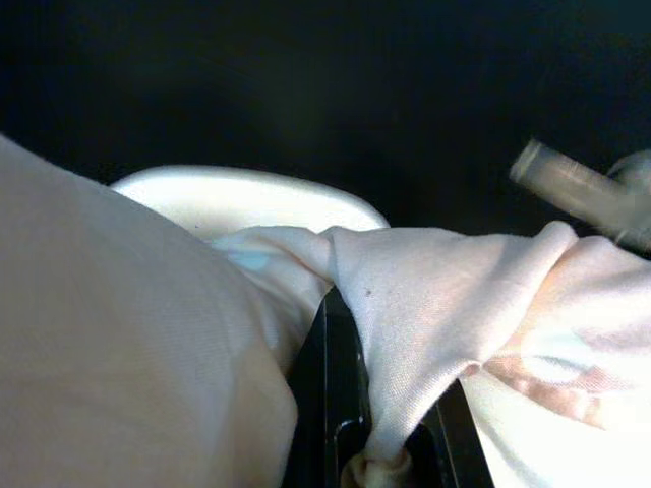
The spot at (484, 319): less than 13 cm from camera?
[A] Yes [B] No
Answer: A
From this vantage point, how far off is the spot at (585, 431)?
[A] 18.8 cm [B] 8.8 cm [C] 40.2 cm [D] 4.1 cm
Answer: B
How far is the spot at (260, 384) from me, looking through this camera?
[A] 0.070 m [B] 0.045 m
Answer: A
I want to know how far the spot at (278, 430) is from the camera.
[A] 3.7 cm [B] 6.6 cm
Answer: B
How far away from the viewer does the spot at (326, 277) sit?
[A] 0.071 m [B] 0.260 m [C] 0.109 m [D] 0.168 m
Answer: C
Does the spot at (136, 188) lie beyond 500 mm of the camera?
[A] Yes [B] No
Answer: B
